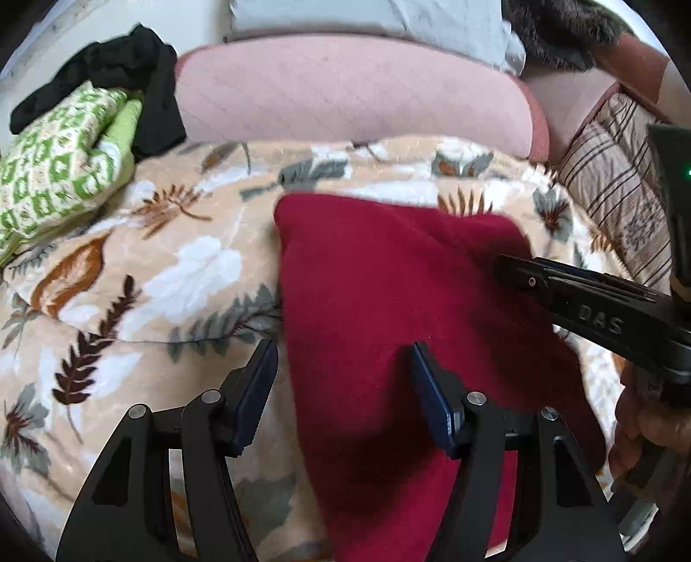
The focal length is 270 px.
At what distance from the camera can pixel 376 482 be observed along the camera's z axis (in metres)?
0.092

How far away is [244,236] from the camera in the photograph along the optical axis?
24.2 centimetres

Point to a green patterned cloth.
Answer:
[56, 172]

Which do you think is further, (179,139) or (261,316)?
(179,139)

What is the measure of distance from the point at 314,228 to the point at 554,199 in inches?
17.51

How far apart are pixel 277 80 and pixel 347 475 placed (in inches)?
16.79

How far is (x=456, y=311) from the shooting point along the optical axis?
0.496 ft

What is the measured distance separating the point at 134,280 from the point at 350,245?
0.728 feet

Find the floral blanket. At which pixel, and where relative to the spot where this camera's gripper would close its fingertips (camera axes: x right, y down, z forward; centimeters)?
(151,259), offset (-19.4, -5.9, 9.0)

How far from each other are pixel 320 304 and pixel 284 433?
0.091 metres

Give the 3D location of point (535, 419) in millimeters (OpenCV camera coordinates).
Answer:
(63, 44, 61)

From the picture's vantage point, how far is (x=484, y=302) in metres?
0.156

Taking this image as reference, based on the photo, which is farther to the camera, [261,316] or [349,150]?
[349,150]

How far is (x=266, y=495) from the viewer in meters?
0.123

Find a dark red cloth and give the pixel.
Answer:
[388,302]

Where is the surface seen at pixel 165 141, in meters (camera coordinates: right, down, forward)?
(-0.255, -0.205, 0.282)

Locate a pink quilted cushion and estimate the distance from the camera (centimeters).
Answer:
(345, 95), 31.0 centimeters

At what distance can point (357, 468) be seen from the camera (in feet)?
0.318

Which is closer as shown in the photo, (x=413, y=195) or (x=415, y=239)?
(x=415, y=239)

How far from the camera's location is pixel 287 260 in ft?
0.566

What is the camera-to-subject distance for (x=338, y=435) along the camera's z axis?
106 mm

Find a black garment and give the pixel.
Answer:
(129, 65)
